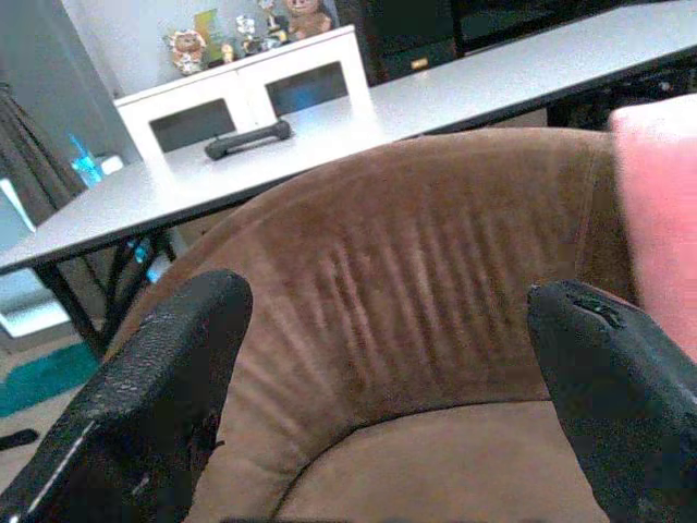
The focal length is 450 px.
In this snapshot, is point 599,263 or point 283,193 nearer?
point 599,263

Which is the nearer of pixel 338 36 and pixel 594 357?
pixel 594 357

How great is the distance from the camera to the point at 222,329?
81 mm

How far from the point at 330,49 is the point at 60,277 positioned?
860 mm

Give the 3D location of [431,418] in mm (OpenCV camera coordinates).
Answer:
(112, 220, 623)

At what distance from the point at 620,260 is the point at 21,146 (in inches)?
63.96

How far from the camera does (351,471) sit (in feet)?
1.917

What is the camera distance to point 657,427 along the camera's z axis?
0.202 feet

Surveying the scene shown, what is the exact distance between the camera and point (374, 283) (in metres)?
0.587

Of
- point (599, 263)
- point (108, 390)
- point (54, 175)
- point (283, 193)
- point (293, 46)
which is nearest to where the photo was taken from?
point (108, 390)

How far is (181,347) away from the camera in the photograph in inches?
2.66

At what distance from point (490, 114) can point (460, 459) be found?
509 mm

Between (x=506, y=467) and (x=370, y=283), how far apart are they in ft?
0.895

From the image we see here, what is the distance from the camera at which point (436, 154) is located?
598 mm

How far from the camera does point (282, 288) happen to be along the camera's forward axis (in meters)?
0.584

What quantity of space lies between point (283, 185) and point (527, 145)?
334mm

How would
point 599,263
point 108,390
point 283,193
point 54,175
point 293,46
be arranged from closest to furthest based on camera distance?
point 108,390 → point 599,263 → point 283,193 → point 293,46 → point 54,175

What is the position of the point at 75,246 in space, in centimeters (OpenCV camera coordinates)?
(-44.0, -2.3, 70.7)

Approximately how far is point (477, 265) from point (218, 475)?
1.300 ft

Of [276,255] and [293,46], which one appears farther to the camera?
[293,46]

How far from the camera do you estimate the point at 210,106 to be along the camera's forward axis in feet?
3.946

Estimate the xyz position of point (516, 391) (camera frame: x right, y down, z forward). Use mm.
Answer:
(223, 176, 602)

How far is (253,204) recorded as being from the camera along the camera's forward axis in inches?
24.99
